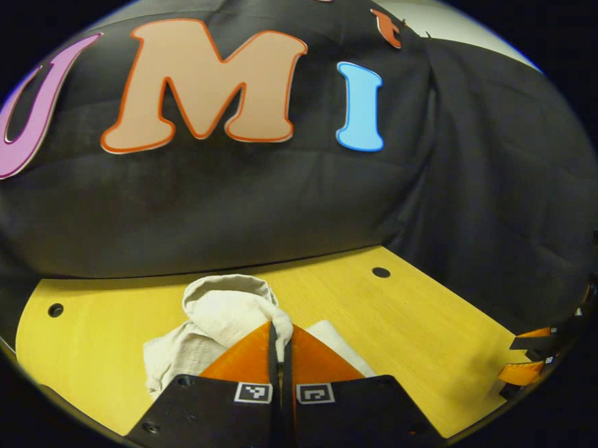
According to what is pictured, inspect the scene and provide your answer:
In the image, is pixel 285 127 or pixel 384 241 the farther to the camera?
pixel 384 241

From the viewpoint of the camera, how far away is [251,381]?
0.226ft

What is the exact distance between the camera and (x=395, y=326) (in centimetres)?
37.3

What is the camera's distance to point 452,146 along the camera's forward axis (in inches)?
27.02

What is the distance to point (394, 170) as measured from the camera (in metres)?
0.56

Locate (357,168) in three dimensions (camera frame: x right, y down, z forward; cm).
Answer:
(13.5, -14.5, 47.5)

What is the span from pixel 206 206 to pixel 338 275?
1.176 ft

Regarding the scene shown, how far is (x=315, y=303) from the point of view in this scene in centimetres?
42.1

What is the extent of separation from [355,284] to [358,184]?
27.2 cm

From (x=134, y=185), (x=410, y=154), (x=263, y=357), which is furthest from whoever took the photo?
(x=410, y=154)

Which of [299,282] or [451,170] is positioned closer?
[299,282]

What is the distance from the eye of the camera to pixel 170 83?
0.21 m

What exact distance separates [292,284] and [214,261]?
180 mm

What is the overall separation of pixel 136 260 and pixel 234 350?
36.6cm

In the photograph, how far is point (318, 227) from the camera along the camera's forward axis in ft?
1.57

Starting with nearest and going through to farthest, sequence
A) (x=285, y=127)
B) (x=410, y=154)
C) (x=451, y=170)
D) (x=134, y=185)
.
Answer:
(x=134, y=185)
(x=285, y=127)
(x=410, y=154)
(x=451, y=170)

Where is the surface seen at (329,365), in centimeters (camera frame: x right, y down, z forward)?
(1.7, 7.9, 8.6)

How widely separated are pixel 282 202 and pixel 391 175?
13.37 inches

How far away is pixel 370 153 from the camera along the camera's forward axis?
19.38 inches

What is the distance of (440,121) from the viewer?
64.9 centimetres

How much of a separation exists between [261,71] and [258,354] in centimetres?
42.5

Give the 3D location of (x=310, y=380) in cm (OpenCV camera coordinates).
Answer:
(0.7, 7.9, 7.3)

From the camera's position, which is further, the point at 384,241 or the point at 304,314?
the point at 384,241
